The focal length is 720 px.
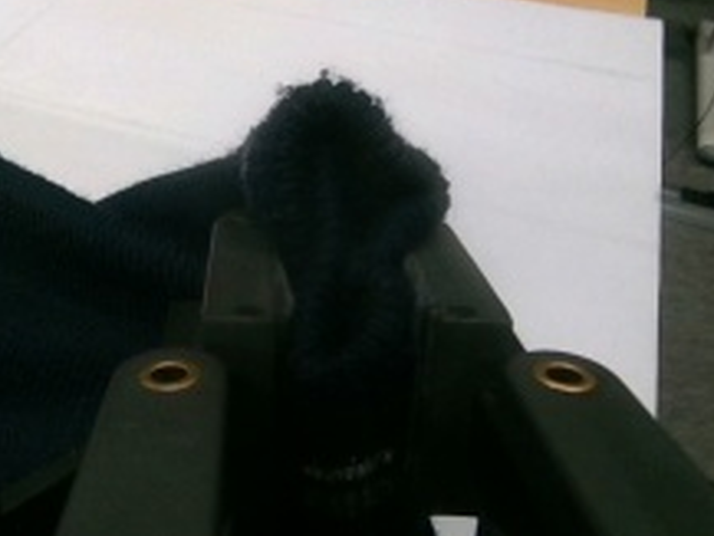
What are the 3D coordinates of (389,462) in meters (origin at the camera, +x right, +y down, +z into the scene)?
(0.004, 0.023, 0.088)

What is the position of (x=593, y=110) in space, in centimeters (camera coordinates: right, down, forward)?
(9.5, -6.4, 30.1)

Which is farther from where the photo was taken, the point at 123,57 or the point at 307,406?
the point at 123,57

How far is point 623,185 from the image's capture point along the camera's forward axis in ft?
0.89

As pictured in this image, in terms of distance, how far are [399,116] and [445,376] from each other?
0.728 ft

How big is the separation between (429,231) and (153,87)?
22.6 centimetres

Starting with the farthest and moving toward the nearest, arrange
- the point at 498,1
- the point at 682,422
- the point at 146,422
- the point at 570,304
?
the point at 682,422
the point at 498,1
the point at 570,304
the point at 146,422

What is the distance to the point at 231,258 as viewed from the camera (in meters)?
0.09

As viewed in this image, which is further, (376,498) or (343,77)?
(343,77)

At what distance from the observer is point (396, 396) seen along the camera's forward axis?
0.09 m

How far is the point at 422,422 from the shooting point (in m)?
0.09

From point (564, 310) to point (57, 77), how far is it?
0.735 ft

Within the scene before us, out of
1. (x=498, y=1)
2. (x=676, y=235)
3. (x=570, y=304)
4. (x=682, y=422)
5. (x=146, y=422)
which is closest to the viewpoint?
(x=146, y=422)

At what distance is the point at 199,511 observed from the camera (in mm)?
55

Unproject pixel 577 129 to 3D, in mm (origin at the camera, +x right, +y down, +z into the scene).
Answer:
(86, -55, 292)

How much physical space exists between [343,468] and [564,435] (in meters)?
0.03

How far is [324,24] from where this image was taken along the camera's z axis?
33.5 cm

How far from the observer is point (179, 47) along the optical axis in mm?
314

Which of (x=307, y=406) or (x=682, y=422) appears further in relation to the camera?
(x=682, y=422)

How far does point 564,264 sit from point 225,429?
0.20 m

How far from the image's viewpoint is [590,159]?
0.920ft

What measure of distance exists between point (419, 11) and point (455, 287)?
288mm

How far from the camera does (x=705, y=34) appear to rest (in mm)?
1586
